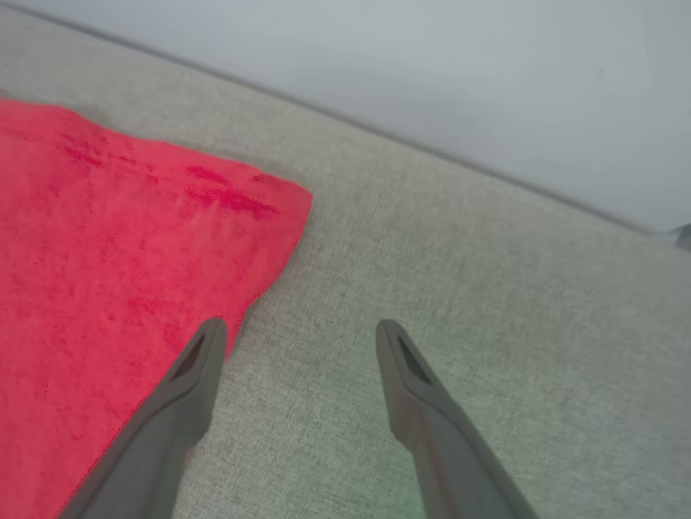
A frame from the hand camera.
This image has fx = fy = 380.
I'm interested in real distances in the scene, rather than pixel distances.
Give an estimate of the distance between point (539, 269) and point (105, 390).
about 8.4 inches
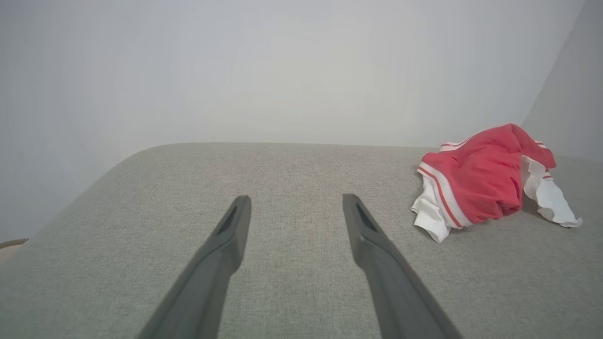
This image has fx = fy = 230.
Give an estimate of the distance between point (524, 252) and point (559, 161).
about 13.8 inches
